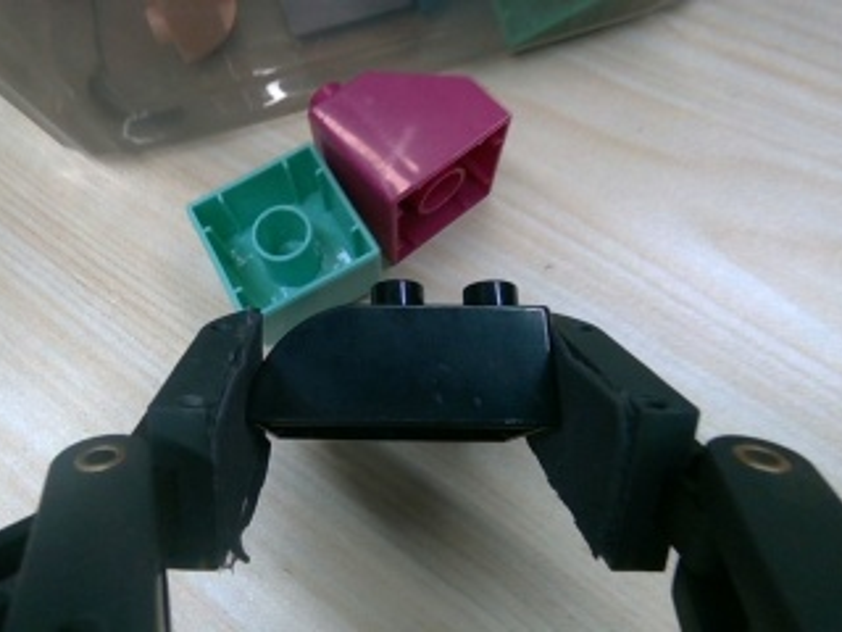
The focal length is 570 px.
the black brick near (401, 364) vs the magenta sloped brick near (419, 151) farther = magenta sloped brick
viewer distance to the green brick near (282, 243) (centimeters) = 13
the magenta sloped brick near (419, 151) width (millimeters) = 35
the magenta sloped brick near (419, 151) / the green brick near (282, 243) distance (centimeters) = 4
